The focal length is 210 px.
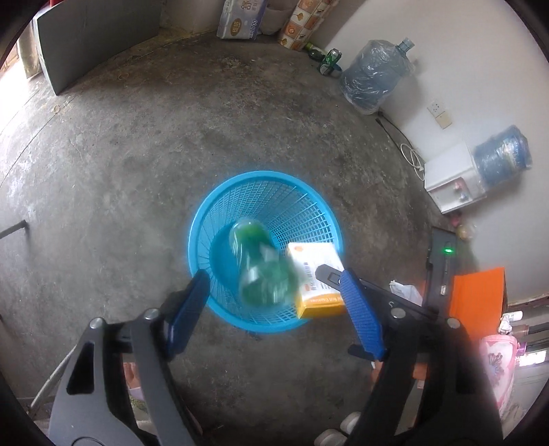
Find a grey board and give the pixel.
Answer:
(89, 37)

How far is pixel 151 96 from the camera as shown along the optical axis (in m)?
0.514

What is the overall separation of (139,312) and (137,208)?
247 mm

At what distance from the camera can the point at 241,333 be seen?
1.479 ft

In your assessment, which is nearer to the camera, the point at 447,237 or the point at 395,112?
the point at 447,237

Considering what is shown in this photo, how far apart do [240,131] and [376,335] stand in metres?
0.639

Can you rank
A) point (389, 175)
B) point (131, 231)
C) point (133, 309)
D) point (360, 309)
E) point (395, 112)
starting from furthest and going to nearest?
1. point (395, 112)
2. point (389, 175)
3. point (131, 231)
4. point (133, 309)
5. point (360, 309)

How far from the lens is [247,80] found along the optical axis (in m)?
0.686

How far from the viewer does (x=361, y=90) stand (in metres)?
0.849

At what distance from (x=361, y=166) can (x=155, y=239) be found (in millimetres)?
768

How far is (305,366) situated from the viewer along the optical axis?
48.3 cm

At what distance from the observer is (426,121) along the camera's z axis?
3.043 feet

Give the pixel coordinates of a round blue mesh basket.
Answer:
[219,213]

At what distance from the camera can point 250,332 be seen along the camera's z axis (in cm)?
46.0

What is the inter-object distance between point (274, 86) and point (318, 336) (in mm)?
896

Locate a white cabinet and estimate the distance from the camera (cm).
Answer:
(450,181), 86.5 cm

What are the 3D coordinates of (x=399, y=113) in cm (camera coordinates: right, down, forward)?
(74.7, -63.6, 100.7)

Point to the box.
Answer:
(308, 264)

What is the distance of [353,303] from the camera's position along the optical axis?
3.98 inches

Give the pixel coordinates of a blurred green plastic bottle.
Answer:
[260, 268]

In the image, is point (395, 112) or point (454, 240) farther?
point (395, 112)

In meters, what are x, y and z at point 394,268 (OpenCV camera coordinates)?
(0.457, 0.195, 0.712)

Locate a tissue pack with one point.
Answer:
[240,20]
